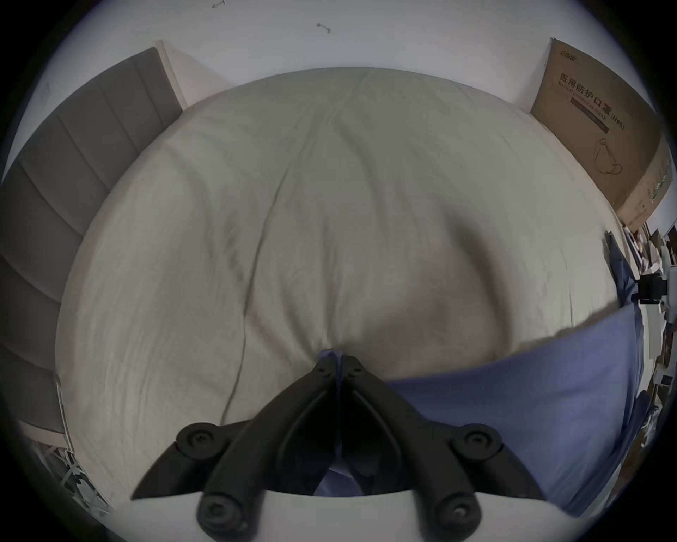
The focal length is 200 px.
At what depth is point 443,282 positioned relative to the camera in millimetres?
108

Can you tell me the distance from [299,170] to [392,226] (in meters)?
0.10

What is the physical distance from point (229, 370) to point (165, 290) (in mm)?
85

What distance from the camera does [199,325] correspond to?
0.339 feet

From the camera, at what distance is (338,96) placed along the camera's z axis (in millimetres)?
250

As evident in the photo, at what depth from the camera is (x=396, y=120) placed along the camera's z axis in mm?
200

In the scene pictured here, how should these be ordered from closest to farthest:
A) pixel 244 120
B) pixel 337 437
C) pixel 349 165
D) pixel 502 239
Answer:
pixel 337 437 → pixel 502 239 → pixel 349 165 → pixel 244 120

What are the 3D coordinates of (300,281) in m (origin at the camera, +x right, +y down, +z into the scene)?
(-0.022, 0.006, 0.113)

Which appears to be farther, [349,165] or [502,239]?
[349,165]

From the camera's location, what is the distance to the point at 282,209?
13.7 centimetres

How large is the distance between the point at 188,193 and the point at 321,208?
0.497ft

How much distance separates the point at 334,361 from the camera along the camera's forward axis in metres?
0.10

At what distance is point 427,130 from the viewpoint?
0.618 ft

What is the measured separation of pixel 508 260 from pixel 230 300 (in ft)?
0.63

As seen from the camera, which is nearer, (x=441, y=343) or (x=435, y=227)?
(x=441, y=343)

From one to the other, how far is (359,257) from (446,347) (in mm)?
72

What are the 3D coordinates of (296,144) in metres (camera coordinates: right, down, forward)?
(-0.044, -0.132, 0.178)

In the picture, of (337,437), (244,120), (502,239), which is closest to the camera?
(337,437)

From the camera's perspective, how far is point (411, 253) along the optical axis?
11.7cm

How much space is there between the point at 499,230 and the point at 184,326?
238 mm

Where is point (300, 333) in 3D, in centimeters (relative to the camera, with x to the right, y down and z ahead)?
(-2.0, 3.2, 10.0)

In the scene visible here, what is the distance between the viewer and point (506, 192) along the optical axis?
142 millimetres

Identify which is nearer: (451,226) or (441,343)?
(441,343)
